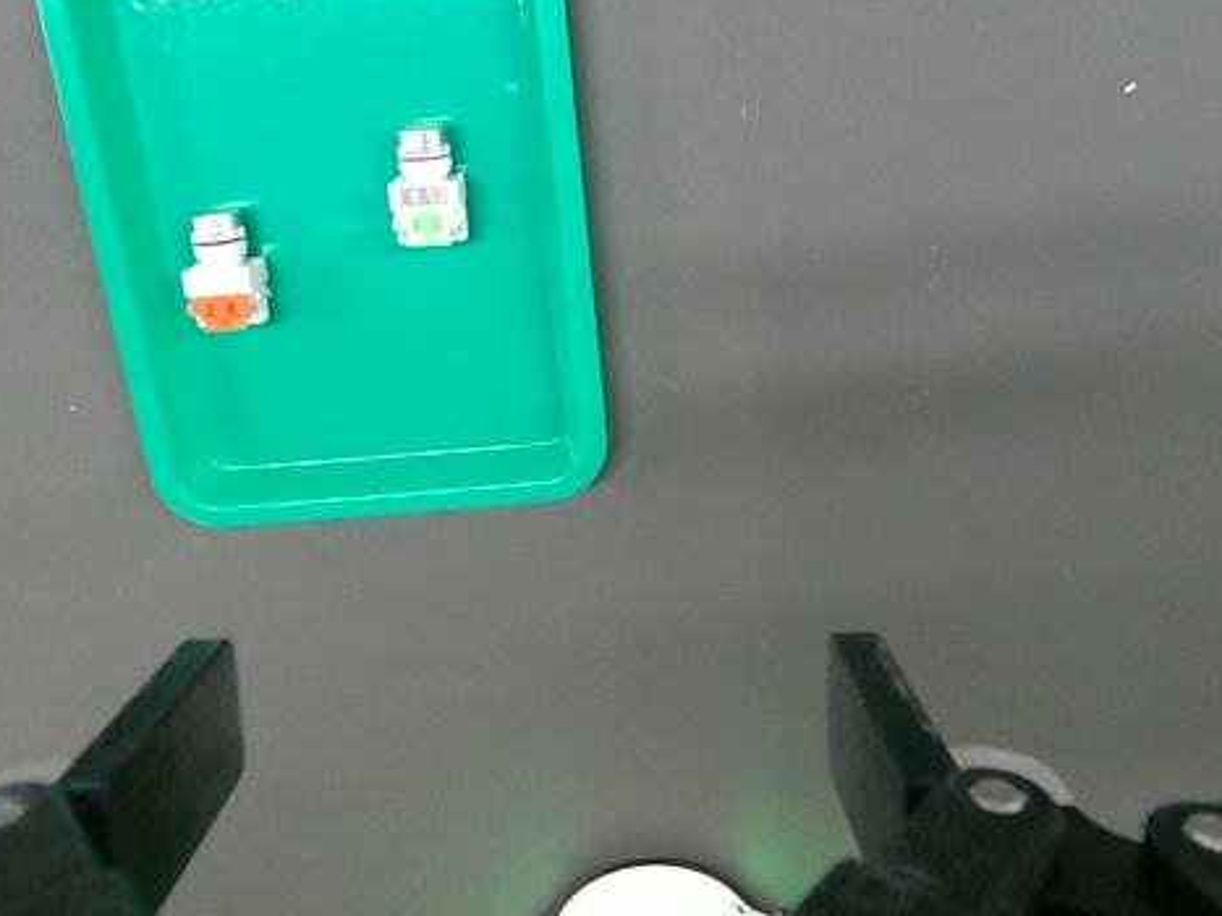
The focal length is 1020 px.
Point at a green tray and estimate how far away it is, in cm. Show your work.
Pixel: (242, 53)
Edges: (92, 234), (582, 185)
Size in the image = sqrt((582 - 92)^2 + (234 - 185)^2) = 492 px
Real size ≈ 26.2 cm
Distance from the camera = focal length * real size / size in the image = 1020 * 26.2 / 492 = 54.3 cm
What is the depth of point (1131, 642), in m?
0.640
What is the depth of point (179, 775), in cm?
12.9
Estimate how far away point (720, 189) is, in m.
0.558
